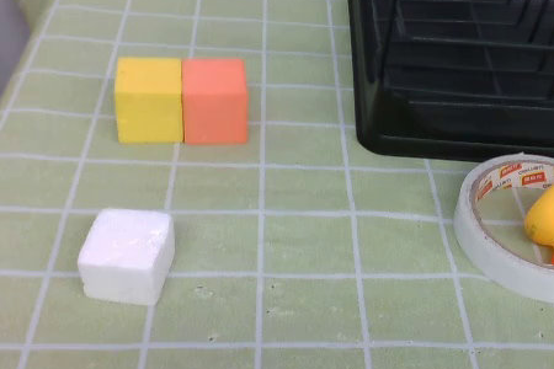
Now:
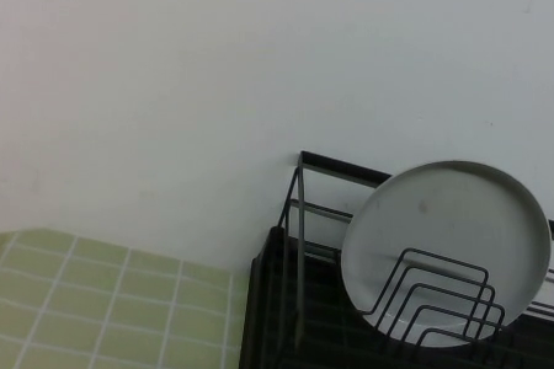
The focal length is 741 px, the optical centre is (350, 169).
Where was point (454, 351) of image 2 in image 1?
out of view
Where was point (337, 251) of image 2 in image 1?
out of view
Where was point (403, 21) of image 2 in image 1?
out of view
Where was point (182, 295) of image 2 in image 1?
out of view
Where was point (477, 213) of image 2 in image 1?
out of view
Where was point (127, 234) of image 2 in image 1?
out of view
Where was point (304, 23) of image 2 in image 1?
out of view
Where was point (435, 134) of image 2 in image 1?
out of view
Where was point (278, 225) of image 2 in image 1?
out of view
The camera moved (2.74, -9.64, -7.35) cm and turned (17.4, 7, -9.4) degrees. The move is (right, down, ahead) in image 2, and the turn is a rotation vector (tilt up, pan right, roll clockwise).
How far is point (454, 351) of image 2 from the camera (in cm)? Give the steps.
Match in image 1: out of view, so can't triangulate
Depth ≈ 71.1 cm
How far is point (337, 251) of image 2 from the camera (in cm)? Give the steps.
Match in image 1: out of view, so can't triangulate
Depth ≈ 77.7 cm
